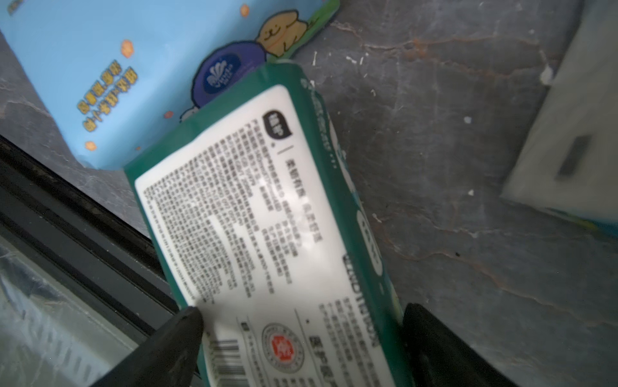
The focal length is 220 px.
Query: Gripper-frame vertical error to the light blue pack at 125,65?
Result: Shift 0.092 metres up.
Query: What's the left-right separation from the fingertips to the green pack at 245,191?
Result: Approximately 0.020 metres to the left.
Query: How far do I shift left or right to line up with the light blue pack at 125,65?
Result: Looks like 0.071 metres to the left.
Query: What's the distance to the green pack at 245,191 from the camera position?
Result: I'd say 0.074 metres.
